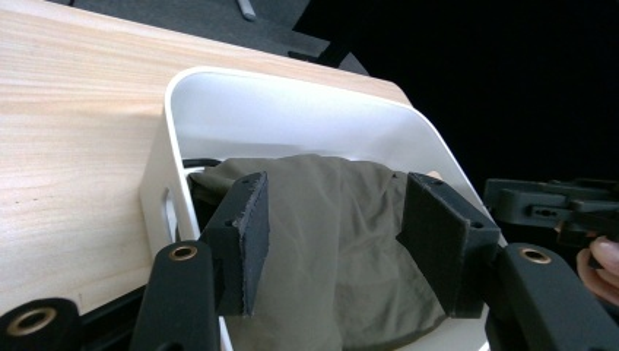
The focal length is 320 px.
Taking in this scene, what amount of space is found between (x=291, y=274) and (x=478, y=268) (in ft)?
0.378

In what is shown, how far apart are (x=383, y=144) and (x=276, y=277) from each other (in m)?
0.228

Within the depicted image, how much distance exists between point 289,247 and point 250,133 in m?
0.108

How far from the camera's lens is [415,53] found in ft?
4.359

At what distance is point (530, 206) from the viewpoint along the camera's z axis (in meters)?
0.229

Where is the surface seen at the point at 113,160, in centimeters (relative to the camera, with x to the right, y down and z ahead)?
(-13.7, -1.1, 22.0)

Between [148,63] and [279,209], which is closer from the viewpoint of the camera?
[279,209]

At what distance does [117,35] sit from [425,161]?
1.043ft

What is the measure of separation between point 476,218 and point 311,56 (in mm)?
1715

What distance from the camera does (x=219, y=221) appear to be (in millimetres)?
71

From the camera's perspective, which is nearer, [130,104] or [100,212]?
[100,212]

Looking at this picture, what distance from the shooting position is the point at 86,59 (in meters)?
0.250

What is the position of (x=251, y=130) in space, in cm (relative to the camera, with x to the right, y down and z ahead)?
(-4.5, -3.5, 24.7)

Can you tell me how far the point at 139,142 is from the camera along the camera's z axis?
0.781 feet

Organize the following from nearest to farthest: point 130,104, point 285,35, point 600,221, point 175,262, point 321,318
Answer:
point 175,262 → point 321,318 → point 600,221 → point 130,104 → point 285,35

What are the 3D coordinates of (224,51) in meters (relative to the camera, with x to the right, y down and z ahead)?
(-0.097, -0.140, 0.357)

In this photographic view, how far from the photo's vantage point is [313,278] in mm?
176

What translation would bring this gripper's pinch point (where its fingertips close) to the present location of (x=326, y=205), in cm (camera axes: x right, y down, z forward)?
(0.1, 1.2, 9.8)

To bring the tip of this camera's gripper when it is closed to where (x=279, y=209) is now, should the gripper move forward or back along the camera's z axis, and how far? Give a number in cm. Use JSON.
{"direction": "forward", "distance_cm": 8.1}

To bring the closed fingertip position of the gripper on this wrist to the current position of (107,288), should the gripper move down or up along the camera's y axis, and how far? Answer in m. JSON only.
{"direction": "down", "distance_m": 0.057}

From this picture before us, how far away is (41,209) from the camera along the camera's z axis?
182 mm

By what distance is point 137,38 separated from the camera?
292mm

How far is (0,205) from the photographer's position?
0.569 ft

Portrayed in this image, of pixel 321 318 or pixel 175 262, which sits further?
pixel 321 318

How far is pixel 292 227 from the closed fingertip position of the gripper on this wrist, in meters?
0.082

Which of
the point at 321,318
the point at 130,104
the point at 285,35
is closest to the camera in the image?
the point at 321,318

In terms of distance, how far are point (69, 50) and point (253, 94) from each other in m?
0.157
